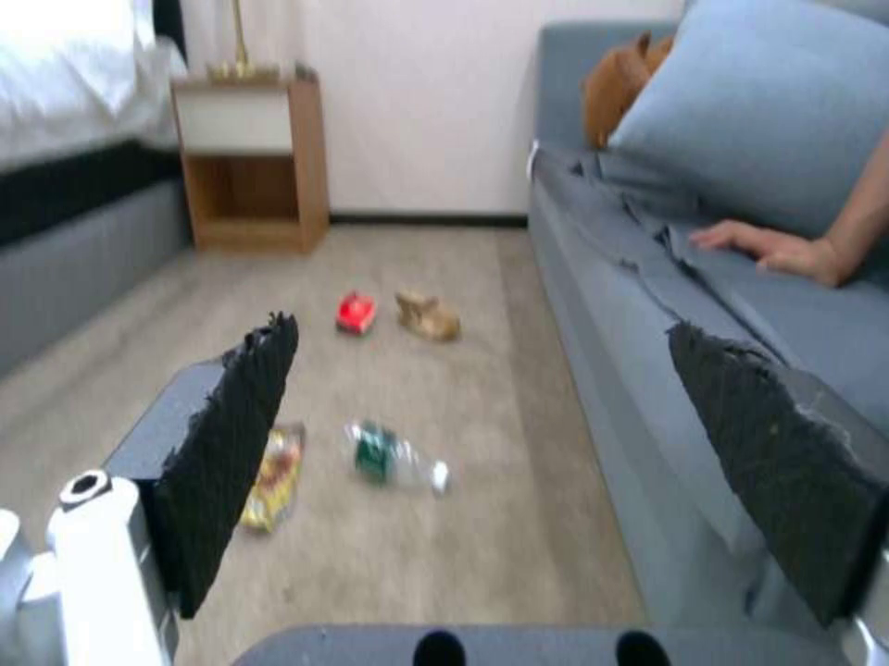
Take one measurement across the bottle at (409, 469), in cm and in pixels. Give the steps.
True span ≈ 17.0 cm
Edge pixels: (348, 439), (447, 488)
Span in pixels = √((447 − 348)² + (488 − 439)²) = 110 px
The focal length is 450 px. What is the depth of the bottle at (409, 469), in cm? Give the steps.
Depth = focal length × true span / span in pixels = 450 × 17.0 / 110 = 69.5 cm
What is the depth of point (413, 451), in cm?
77.8
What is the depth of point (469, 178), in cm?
179.5
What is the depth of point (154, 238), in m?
1.44
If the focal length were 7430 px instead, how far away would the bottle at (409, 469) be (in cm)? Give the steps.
Depth = focal length × true span / span in pixels = 7430 × 17.0 / 110 = 1148.3 cm
